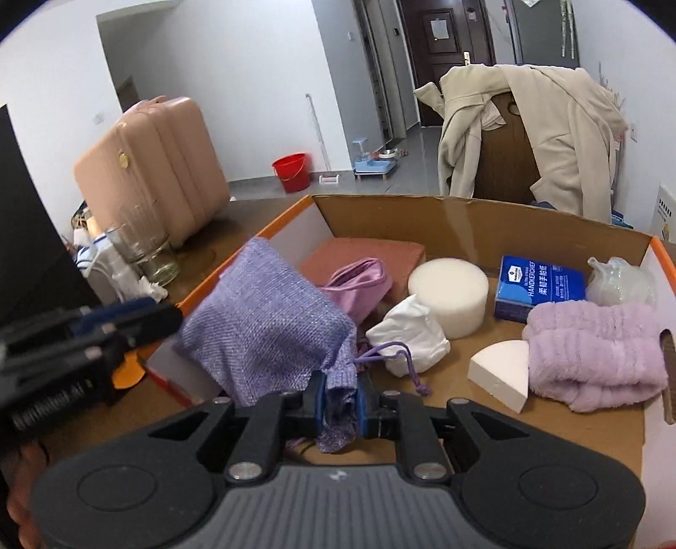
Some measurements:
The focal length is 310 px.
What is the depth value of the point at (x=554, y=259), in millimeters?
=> 216 millimeters.
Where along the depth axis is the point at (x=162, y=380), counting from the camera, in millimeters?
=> 157 millimeters.
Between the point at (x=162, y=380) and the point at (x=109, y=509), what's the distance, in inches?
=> 5.3 inches.
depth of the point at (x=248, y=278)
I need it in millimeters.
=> 187 millimeters.
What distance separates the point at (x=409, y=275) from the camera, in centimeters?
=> 23.6 centimeters.
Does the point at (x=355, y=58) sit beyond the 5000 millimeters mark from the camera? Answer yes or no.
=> No.
